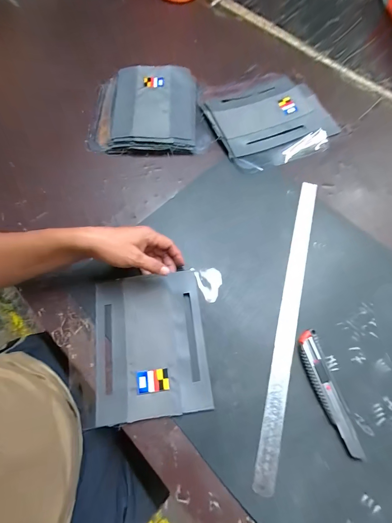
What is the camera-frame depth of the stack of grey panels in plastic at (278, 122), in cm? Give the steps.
Edge pixels: (217, 139), (322, 106)
True size across the view ≈ 25.2 cm
Size in pixels = √((322 - 217)² + (139 - 106)²) = 110 px
Focal length ≈ 260 px
Distance from the camera = focal length × true size / size in pixels = 260 × 25.2 / 110 = 59.6 cm
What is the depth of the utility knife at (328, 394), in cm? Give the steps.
Edge pixels: (302, 332), (355, 459)
True size across the view ≈ 20.4 cm
Size in pixels = √((355 - 302)² + (459 - 332)²) = 138 px
Distance from the camera = focal length × true size / size in pixels = 260 × 20.4 / 138 = 38.4 cm
